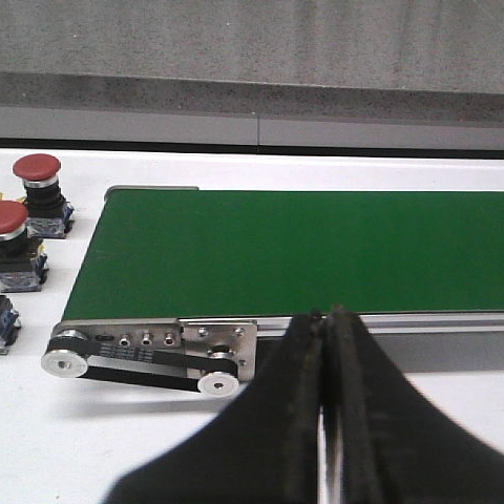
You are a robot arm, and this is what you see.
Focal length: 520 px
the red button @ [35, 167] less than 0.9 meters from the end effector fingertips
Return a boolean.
true
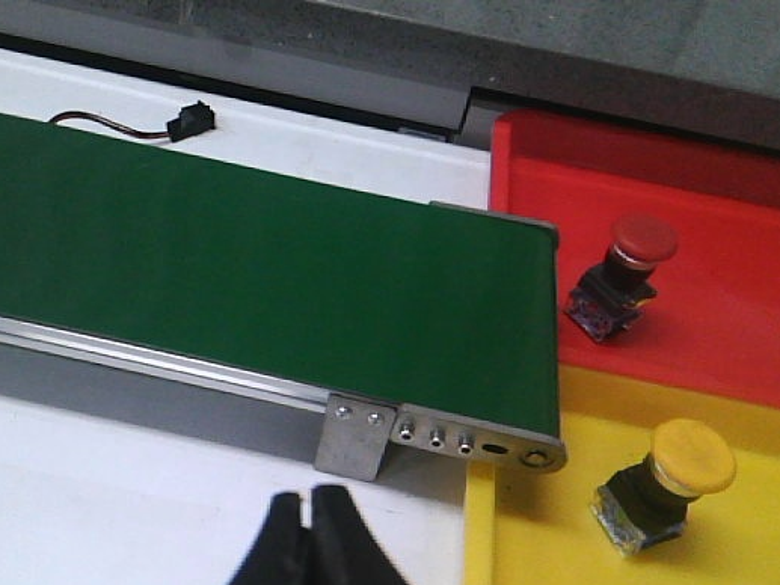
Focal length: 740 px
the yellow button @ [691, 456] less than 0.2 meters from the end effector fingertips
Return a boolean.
false
